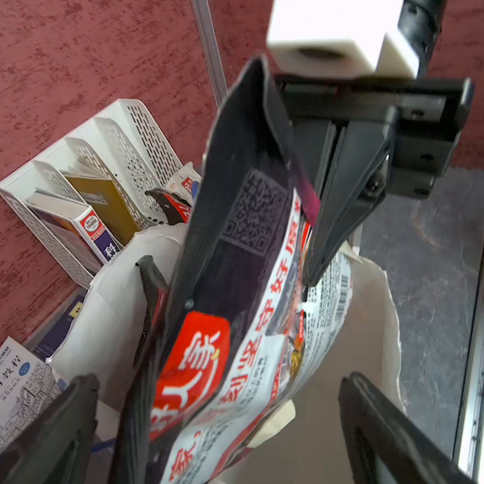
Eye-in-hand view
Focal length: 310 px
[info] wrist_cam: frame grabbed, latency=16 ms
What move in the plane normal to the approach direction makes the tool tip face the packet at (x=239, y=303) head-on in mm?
right 6 mm, up 28 mm

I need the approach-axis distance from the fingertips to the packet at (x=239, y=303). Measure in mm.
~5 mm

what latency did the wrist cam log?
16 ms

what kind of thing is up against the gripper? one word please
packet

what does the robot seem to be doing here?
picking up a snack packet

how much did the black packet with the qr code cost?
i can't tell its price from the photo.

